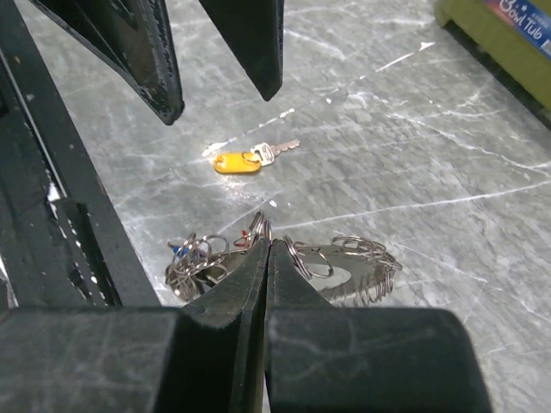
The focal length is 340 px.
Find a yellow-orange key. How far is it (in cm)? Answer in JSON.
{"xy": [242, 163], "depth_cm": 34.1}
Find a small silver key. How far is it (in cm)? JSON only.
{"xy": [267, 152], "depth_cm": 35.4}
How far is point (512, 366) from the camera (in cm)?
28.9
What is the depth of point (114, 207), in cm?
32.2
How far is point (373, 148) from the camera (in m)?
0.365
